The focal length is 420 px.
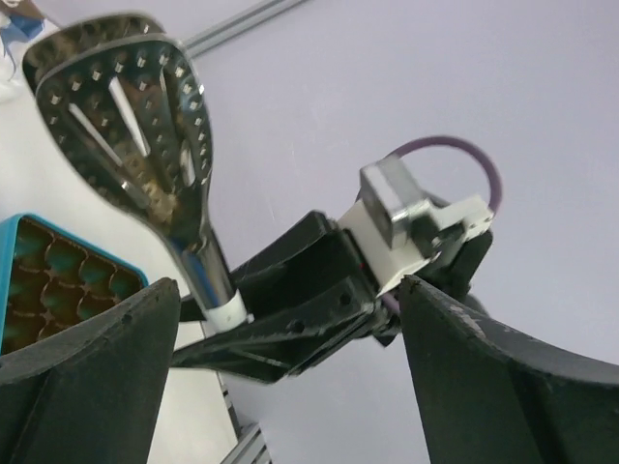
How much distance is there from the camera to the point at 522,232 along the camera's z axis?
69.0cm

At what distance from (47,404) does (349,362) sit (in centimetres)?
72.0

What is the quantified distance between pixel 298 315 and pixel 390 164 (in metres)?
0.103

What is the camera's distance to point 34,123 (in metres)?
0.497

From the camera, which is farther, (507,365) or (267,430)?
(267,430)

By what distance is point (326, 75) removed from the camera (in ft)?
2.570

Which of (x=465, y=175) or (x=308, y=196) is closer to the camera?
(x=465, y=175)

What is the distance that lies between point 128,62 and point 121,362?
0.079m

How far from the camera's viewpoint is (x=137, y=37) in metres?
0.111

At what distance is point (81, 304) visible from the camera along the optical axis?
1.333 ft

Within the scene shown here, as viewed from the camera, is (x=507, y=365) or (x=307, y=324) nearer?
(x=507, y=365)

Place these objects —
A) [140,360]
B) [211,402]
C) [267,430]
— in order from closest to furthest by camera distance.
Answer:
[140,360]
[211,402]
[267,430]

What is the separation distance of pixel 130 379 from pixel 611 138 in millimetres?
795

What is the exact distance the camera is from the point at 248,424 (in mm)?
768

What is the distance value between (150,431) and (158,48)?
0.107 meters

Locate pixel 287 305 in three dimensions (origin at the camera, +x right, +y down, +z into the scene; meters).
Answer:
(-0.015, 0.050, 0.282)

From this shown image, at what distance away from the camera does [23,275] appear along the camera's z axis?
1.160ft

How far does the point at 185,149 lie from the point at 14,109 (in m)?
0.463

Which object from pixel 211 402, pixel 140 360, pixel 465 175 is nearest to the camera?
pixel 140 360

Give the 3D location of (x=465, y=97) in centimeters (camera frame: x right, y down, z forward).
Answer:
(26.8, -23.2, 72.7)

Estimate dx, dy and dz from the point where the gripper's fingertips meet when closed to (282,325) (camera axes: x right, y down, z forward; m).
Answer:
(-0.008, 0.036, 0.096)

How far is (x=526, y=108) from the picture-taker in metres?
0.703

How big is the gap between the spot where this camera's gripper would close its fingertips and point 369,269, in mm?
122

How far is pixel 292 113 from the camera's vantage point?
0.792 metres

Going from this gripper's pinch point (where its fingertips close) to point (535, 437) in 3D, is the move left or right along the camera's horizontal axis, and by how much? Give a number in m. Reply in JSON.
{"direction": "right", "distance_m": 0.043}

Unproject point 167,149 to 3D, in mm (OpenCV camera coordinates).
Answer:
(-47, -27, 136)

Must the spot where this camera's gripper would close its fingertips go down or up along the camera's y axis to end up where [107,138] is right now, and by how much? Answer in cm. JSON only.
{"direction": "up", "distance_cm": 4.7}
